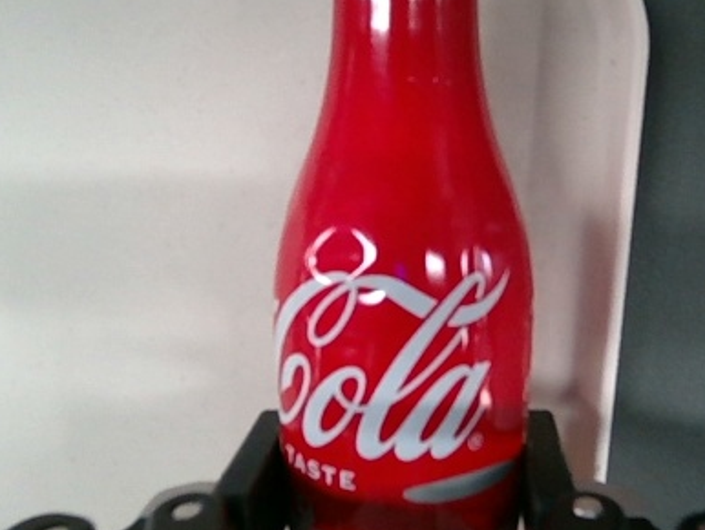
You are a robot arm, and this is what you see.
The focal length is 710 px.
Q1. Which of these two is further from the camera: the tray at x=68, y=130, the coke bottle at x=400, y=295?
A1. Comparing the tray at x=68, y=130 with the coke bottle at x=400, y=295, the object at greater depth is the tray.

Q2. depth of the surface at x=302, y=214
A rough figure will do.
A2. Measured from the camera, the surface at x=302, y=214 is 13 centimeters away.

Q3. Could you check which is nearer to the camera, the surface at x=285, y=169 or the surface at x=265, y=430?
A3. Between the surface at x=285, y=169 and the surface at x=265, y=430, the lens is nearest to the surface at x=265, y=430.

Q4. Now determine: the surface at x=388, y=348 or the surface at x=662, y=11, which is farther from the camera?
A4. Between the surface at x=662, y=11 and the surface at x=388, y=348, the one that lies farther from the camera is the surface at x=662, y=11.

